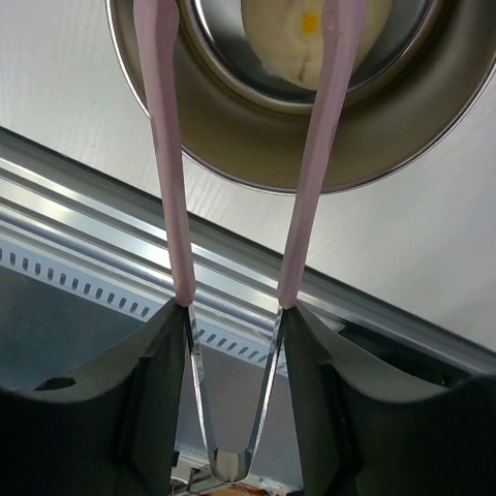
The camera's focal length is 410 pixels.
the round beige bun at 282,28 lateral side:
right
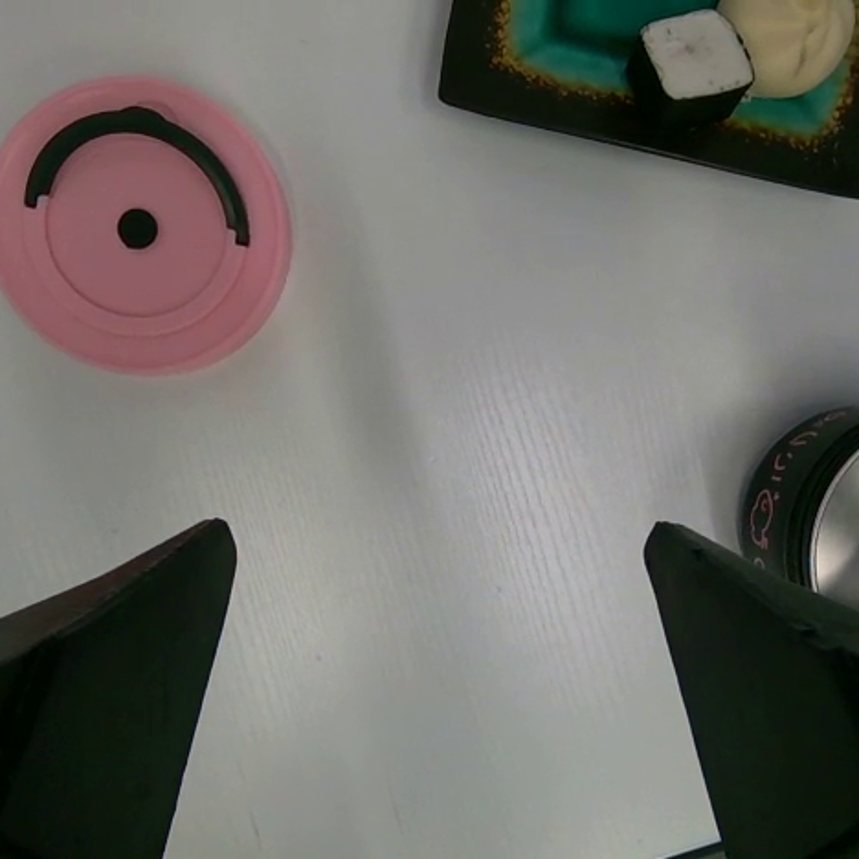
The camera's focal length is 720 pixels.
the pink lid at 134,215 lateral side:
left
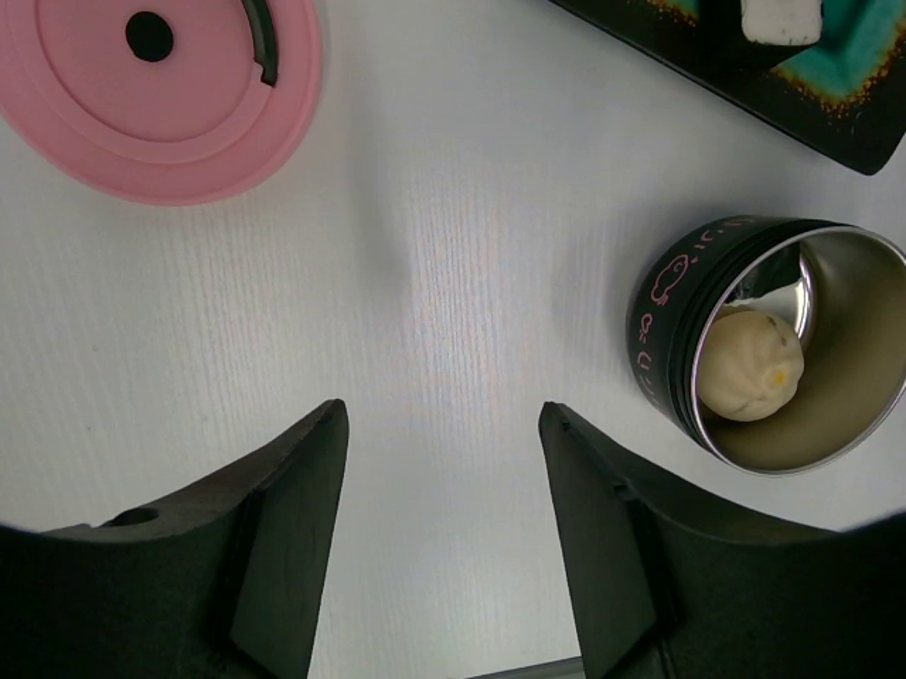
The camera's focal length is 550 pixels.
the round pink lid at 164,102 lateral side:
left
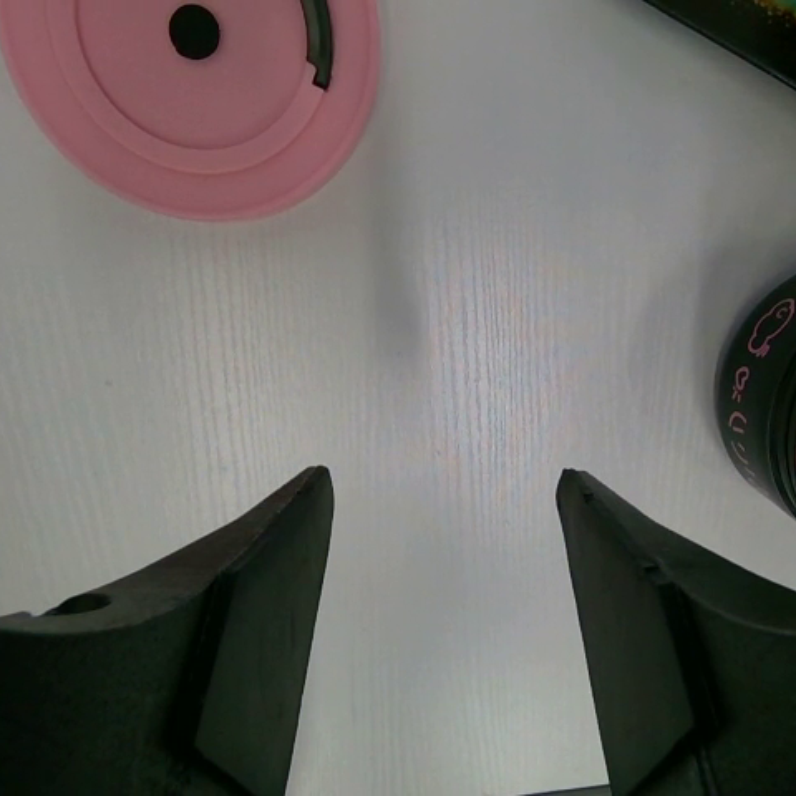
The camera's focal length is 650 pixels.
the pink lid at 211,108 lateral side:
left
